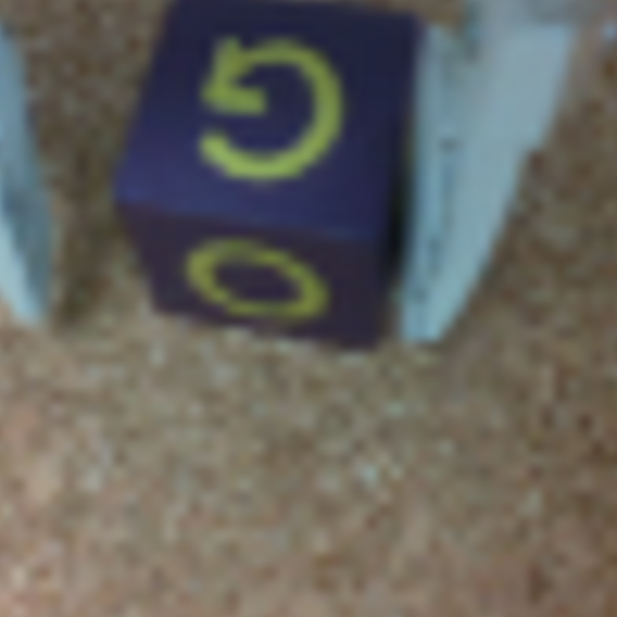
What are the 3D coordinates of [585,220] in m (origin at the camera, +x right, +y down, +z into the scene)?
(0.041, -0.013, 0.197)

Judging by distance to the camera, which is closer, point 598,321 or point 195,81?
point 195,81

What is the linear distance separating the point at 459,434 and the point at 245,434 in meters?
0.03

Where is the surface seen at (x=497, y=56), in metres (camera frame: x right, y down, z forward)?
(0.022, -0.030, 0.156)

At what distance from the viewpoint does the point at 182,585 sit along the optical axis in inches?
7.00

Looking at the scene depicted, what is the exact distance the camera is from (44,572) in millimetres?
179

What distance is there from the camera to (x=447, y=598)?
0.18m

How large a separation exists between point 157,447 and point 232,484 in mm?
12

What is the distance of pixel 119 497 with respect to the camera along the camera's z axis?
0.601ft

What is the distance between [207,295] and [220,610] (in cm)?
4.2

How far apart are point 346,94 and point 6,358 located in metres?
0.07

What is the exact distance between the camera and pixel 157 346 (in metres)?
0.19

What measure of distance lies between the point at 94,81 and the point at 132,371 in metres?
0.05

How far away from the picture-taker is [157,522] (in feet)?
0.59

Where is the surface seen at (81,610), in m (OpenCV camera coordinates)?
(-0.030, 0.040, 0.177)

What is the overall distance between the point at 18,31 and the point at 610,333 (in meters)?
0.11

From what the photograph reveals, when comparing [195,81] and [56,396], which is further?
[56,396]

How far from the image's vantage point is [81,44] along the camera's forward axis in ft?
0.70

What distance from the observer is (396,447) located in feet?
0.60

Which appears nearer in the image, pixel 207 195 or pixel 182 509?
pixel 207 195

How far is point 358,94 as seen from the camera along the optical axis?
0.553 feet
